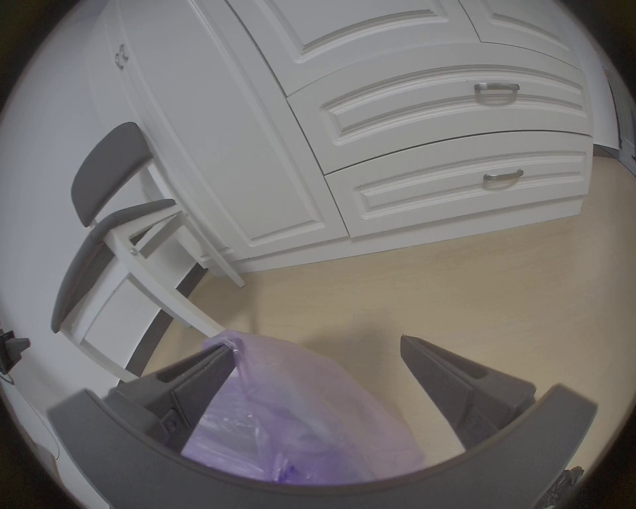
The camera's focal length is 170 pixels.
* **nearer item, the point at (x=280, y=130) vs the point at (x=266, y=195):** the point at (x=280, y=130)
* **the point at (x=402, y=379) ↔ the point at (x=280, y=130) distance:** 532 mm
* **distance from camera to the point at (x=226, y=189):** 447 mm
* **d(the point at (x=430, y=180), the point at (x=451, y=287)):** 232 mm
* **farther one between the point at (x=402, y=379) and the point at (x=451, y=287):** the point at (x=451, y=287)
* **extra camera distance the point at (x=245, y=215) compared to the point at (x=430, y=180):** 195 mm
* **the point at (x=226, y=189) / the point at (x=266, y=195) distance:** 137 mm
